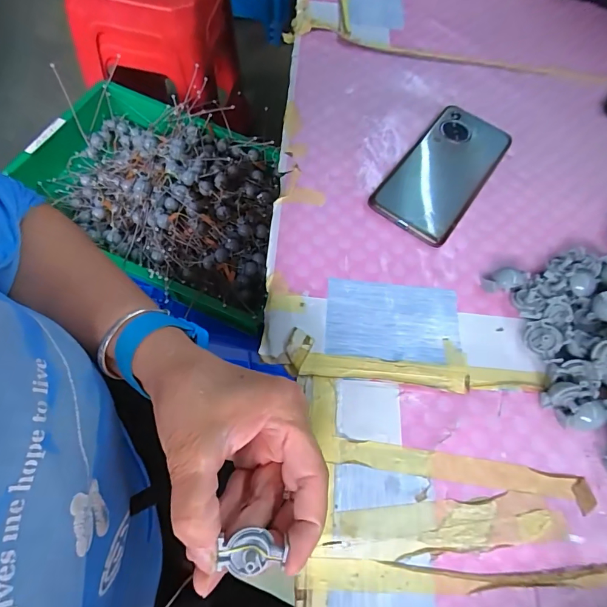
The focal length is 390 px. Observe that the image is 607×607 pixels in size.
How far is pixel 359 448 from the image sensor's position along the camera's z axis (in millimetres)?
269

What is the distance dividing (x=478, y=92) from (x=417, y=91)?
0.065 metres

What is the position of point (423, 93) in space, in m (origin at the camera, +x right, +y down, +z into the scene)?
(0.132, -0.232, 0.425)

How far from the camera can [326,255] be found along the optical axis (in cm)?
33.2

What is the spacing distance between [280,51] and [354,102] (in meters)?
1.200

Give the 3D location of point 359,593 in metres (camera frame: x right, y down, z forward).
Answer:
(0.035, 0.183, 0.243)

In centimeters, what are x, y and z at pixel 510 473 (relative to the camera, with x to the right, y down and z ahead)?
(14.5, 11.9, 27.0)

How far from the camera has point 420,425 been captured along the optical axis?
27.9 centimetres

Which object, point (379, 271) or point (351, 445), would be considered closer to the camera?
point (351, 445)

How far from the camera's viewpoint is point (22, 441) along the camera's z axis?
0.199m

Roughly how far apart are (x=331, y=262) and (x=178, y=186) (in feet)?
1.480

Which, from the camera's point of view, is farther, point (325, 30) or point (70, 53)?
point (70, 53)

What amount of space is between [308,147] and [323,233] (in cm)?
10.1

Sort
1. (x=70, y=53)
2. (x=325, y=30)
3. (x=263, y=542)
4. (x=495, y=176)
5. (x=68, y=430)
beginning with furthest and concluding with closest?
1. (x=70, y=53)
2. (x=325, y=30)
3. (x=495, y=176)
4. (x=68, y=430)
5. (x=263, y=542)

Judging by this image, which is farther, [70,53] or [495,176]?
[70,53]

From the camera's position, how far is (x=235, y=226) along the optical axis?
0.670m

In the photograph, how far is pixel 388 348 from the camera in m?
0.301

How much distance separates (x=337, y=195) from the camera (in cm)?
35.6

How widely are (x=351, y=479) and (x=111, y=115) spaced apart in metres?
0.908

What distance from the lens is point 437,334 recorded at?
0.310 meters

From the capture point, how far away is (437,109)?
0.409 meters

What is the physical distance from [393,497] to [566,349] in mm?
173

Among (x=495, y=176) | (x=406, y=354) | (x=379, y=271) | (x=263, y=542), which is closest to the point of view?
(x=263, y=542)
